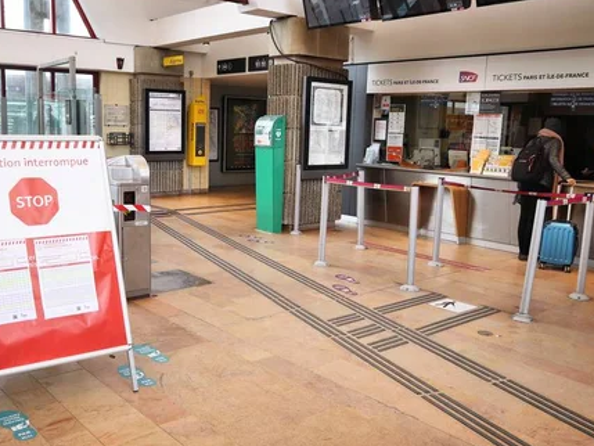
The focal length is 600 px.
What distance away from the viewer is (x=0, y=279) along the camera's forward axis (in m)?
3.10

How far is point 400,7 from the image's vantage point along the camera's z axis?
22.0 feet

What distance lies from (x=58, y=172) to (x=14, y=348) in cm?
101

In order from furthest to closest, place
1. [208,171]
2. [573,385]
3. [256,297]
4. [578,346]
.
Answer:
1. [208,171]
2. [256,297]
3. [578,346]
4. [573,385]

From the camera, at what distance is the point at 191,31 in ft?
33.8

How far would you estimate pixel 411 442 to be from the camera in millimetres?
3054

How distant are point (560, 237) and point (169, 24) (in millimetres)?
7668

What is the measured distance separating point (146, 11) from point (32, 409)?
978cm

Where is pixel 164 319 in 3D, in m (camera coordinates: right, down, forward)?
(-1.06, 0.77, 4.74)

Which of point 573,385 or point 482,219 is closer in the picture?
point 573,385

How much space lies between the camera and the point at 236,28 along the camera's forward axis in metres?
9.25

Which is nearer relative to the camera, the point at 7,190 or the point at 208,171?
the point at 7,190

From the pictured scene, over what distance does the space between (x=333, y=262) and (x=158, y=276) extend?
2029mm

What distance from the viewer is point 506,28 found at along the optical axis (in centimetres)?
778

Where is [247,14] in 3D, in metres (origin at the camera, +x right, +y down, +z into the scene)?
(-0.72, -2.99, 8.71)

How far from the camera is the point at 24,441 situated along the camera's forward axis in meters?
2.84

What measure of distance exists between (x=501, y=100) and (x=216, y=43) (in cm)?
623

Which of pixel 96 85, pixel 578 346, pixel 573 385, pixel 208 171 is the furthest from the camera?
pixel 208 171

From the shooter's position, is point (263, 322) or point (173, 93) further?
point (173, 93)

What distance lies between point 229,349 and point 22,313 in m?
1.49

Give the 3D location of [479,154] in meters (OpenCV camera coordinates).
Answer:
(2.44, -0.92, 8.34)

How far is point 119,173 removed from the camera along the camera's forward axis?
16.4ft

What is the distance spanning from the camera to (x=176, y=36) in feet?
35.5
